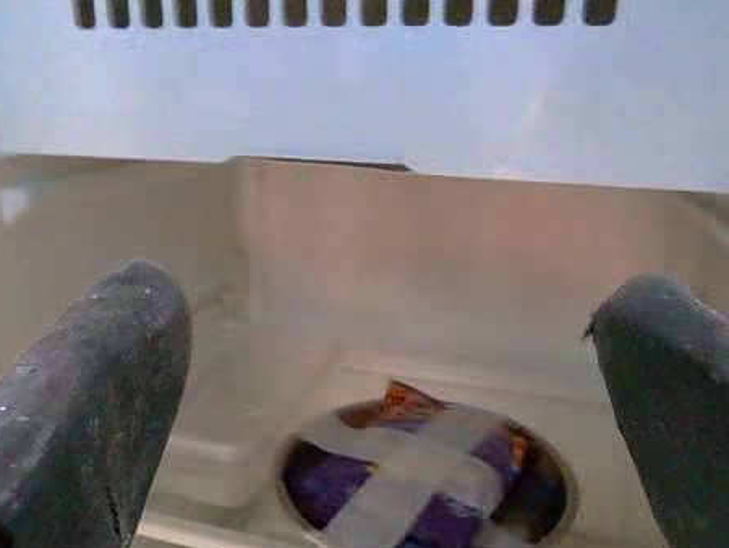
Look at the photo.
I'd like the distance from the camera to the round metal bowl at column 426, row 490. Roughly is fine.
Answer: roughly 0.33 m
What distance is the spot at column 499, row 373 from the camera at? Roughly is fine.
Answer: roughly 0.50 m
So is the vented white panel at column 370, row 33 further from the camera than 0.1 m, would you say? Yes or no?
Answer: yes
Tell me the distance from the viewpoint to the spot at column 148, row 130. Roughly is fine.
Answer: roughly 0.26 m
